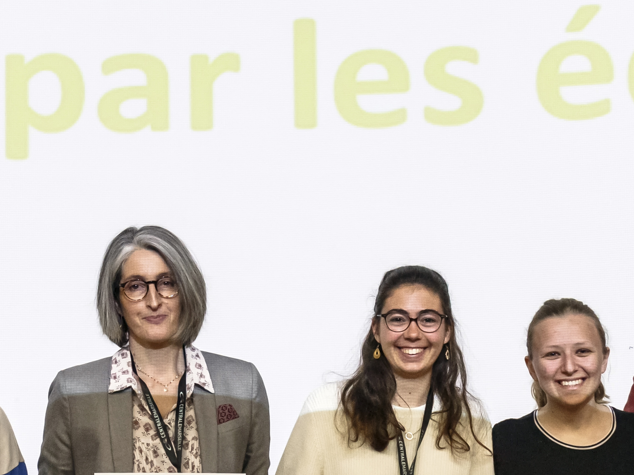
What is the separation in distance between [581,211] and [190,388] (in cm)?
161

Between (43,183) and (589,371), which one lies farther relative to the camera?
(43,183)

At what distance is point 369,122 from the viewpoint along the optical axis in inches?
142

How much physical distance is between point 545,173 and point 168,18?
1.32 meters

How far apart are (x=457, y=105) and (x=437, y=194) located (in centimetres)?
30

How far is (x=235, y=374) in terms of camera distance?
250cm

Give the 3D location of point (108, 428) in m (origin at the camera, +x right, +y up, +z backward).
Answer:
(-0.46, -0.42, -2.38)

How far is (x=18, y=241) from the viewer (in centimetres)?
350

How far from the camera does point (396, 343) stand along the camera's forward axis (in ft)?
8.14

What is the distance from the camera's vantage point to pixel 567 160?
3561 mm

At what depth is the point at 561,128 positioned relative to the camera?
3.59 m

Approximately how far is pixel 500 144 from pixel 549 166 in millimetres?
168

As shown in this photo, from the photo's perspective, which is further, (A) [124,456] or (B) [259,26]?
(B) [259,26]

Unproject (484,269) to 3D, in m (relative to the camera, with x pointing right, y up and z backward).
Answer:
(0.53, -0.10, -3.53)

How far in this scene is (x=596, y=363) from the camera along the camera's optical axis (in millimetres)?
2472

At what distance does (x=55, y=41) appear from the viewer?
11.7ft

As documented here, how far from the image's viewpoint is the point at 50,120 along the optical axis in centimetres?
355

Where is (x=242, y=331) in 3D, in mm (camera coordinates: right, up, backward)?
(-242, -304, -3527)

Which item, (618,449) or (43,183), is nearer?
(618,449)

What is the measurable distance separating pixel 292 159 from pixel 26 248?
91 cm

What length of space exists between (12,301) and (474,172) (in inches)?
60.7
